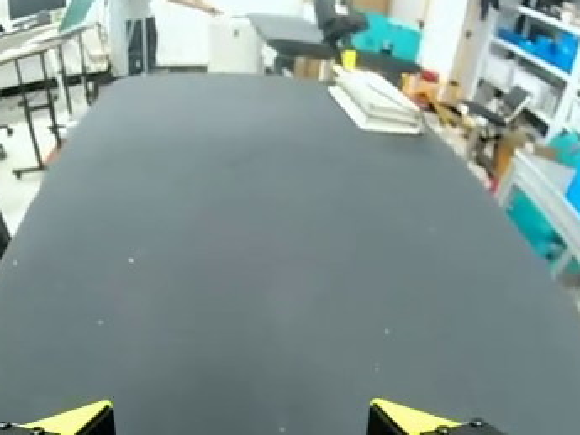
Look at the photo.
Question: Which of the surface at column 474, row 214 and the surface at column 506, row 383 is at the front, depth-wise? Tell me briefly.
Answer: Closer: the surface at column 506, row 383

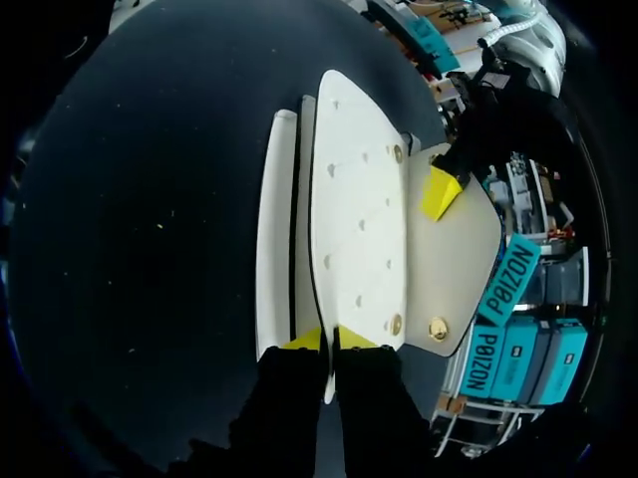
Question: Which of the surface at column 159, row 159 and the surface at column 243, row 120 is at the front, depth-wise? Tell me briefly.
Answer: Closer: the surface at column 159, row 159

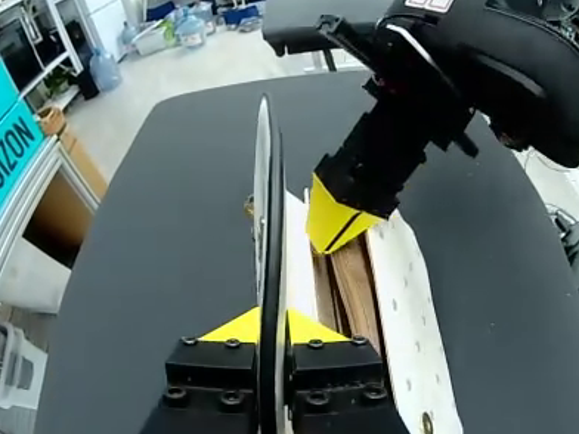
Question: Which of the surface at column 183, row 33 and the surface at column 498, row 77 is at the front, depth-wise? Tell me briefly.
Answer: Closer: the surface at column 498, row 77

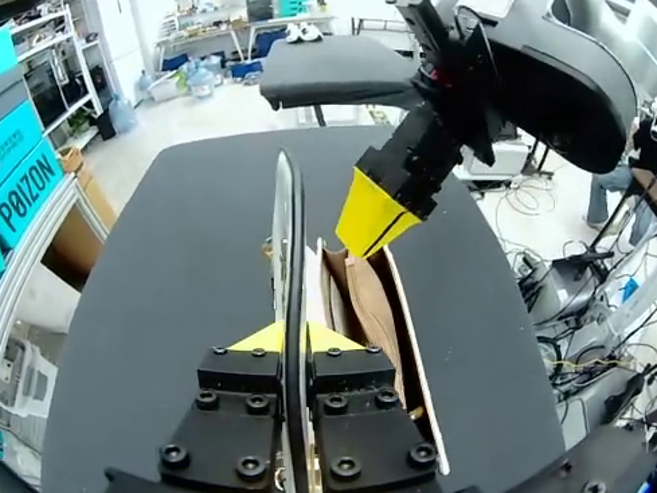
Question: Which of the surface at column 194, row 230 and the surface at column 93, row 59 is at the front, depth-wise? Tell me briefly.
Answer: Closer: the surface at column 194, row 230

